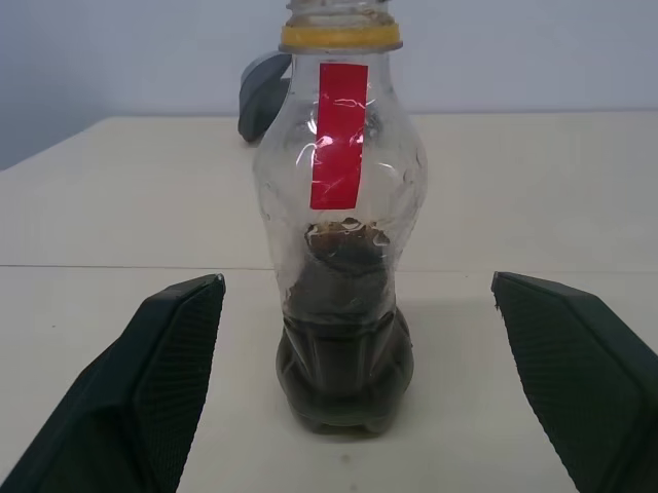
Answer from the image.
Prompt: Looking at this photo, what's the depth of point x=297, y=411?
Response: 16.9 centimeters.

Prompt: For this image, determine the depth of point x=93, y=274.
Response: 27.7 centimeters.

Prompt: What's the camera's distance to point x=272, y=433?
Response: 17.4 centimeters.

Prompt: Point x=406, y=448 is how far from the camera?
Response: 16.4 centimeters.

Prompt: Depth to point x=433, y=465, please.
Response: 15.6 centimeters.

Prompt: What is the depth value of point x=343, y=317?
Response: 14.2 centimeters.

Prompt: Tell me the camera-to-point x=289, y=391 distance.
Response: 16.6 centimeters.

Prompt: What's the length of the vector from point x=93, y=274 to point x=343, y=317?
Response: 21.4 centimeters.

